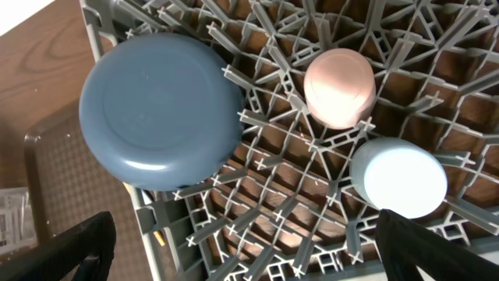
### Does the pinkish-white cup appear on the left or right relative to the tool tip?
right

### How far should the end effector advance along its axis to be level with the pinkish-white cup (metres)?
0.140

### Which vertical way does the arm shift, in its camera's picture, to aim straight at the pinkish-white cup?
up

